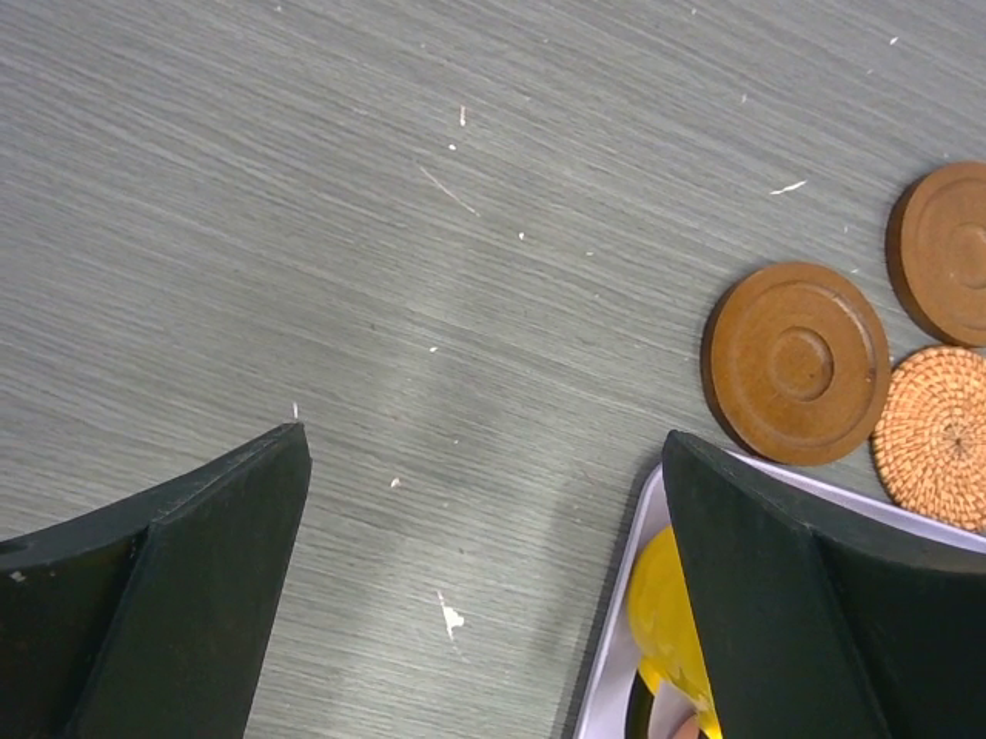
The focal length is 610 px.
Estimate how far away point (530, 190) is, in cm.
30.5
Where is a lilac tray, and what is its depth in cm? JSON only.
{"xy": [607, 693], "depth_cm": 29.0}
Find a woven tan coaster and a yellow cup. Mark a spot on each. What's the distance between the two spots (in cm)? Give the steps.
Woven tan coaster: at (929, 438), depth ~ 33.6 cm
Yellow cup: at (663, 624), depth ~ 25.2 cm
Difference across the image ~ 18.7 cm
Depth difference = 33.6 - 25.2 = 8.4 cm
Straight-line distance = sqrt(difference across the image**2 + depth difference**2) = sqrt(18.7**2 + 8.4**2) = 20.5 cm
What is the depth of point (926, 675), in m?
0.062
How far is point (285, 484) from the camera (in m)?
0.132
